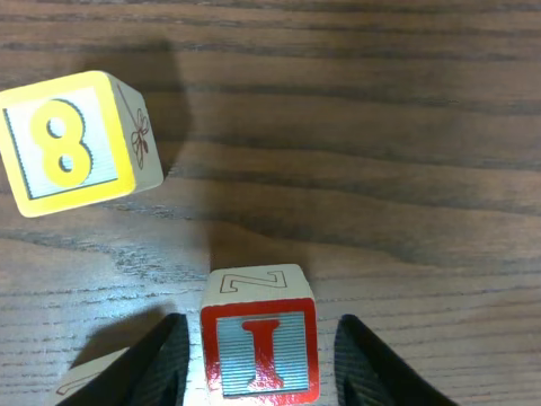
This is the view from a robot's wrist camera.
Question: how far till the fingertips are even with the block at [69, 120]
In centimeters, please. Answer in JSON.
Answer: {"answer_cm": 1.4}

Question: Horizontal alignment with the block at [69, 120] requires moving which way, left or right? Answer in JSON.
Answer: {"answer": "left"}

